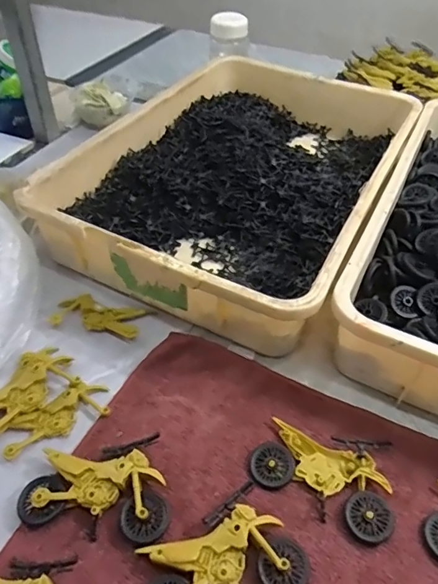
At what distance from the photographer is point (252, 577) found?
0.334m

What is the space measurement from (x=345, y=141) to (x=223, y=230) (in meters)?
0.330

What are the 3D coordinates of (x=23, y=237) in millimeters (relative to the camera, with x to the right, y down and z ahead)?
(-216, -60, 506)

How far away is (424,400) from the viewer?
426 millimetres

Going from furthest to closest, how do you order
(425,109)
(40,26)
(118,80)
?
(40,26), (118,80), (425,109)

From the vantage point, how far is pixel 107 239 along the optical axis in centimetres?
47.8

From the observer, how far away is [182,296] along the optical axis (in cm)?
48.5

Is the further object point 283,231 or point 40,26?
point 40,26

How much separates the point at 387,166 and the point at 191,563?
48.2cm

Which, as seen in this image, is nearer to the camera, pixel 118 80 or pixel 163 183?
pixel 163 183

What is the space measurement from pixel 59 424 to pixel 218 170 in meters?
0.373

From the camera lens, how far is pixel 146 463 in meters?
0.378

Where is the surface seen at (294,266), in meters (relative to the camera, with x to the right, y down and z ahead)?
(0.088, -0.029, 0.536)

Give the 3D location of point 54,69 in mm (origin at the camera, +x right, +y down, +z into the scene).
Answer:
(-446, -603, 1245)

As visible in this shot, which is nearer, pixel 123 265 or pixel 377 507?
pixel 377 507

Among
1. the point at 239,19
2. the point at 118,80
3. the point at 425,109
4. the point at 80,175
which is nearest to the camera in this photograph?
the point at 80,175

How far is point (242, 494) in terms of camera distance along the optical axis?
14.31 inches

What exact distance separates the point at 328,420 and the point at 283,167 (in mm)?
344

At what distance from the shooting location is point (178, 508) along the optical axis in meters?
0.370

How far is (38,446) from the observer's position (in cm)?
40.6

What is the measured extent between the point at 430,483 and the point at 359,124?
23.05 inches

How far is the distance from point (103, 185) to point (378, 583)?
1.726ft

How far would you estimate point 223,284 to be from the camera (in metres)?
0.419
